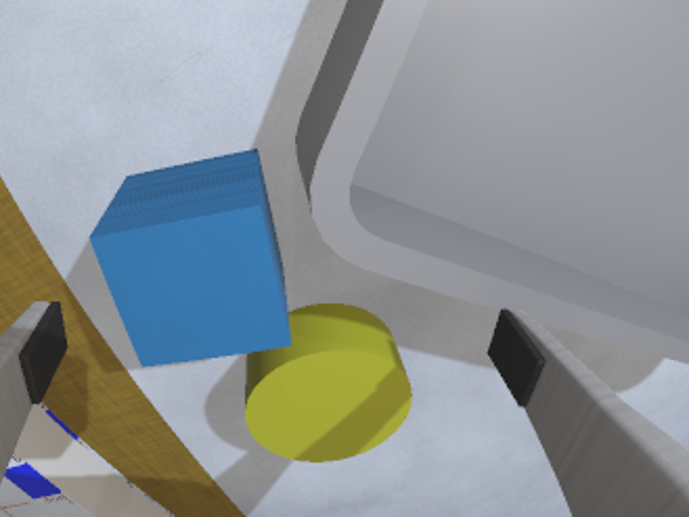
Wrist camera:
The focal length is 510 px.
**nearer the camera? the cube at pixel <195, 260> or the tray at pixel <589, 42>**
the cube

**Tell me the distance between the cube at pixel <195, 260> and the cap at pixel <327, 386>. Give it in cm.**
6 cm

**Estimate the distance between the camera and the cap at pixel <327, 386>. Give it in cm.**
14 cm

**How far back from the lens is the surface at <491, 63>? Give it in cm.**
12 cm

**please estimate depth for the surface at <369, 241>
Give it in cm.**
10 cm

